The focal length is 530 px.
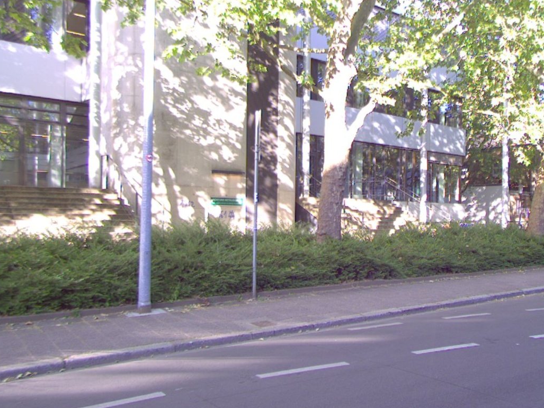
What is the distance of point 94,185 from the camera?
1692cm

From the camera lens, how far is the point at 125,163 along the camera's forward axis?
17173mm

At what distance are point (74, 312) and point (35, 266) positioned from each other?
1064 millimetres

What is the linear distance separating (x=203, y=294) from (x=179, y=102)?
388 inches

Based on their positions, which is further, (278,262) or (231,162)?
(231,162)

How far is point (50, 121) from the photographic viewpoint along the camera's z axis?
20164mm

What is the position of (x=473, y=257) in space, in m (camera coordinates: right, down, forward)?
(5.37, 1.37, 13.47)

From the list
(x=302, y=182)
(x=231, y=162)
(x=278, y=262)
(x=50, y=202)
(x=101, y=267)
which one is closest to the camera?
(x=101, y=267)

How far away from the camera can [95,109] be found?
1695cm

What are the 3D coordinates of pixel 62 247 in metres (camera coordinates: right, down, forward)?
(-3.34, 0.68, 8.86)

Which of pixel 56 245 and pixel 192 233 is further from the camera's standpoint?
pixel 192 233

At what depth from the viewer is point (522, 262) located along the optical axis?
14.6m

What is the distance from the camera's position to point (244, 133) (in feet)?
61.5

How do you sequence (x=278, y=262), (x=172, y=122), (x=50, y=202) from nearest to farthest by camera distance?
(x=278, y=262)
(x=50, y=202)
(x=172, y=122)

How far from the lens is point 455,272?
12710mm

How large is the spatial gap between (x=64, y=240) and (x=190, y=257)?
2.06 m

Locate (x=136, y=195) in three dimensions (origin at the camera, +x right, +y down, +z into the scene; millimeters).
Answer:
(-4156, -231, 16887)

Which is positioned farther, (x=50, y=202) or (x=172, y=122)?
(x=172, y=122)

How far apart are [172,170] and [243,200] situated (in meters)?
2.78

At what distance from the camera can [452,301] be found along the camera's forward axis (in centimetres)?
953

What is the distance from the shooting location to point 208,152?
18.0 metres

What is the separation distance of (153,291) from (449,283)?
6.50 metres

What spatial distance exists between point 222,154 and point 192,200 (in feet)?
6.20
